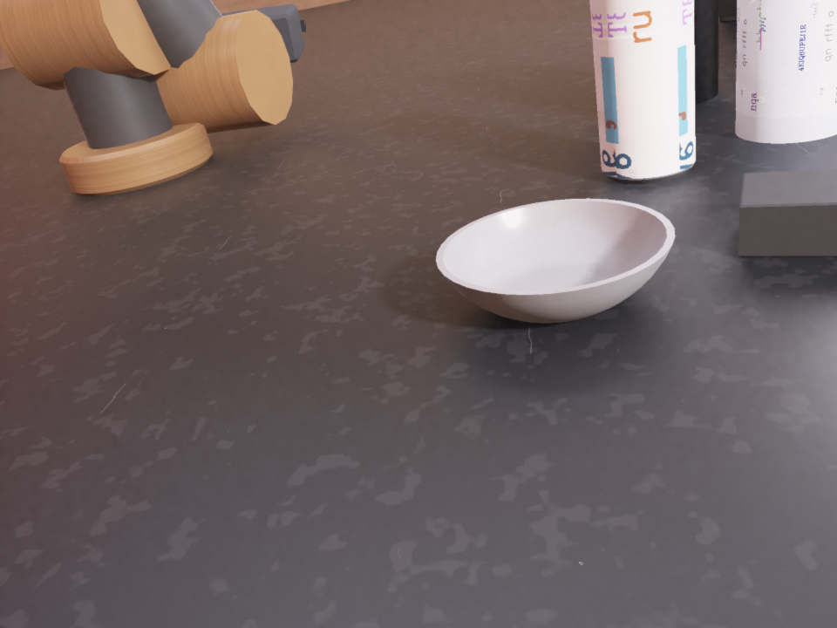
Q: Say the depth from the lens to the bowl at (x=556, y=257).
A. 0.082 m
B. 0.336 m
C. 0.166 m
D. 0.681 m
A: B
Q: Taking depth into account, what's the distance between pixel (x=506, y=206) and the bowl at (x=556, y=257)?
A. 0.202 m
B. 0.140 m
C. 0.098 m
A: C
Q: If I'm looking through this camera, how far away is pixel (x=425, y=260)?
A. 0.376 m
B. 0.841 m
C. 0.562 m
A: A
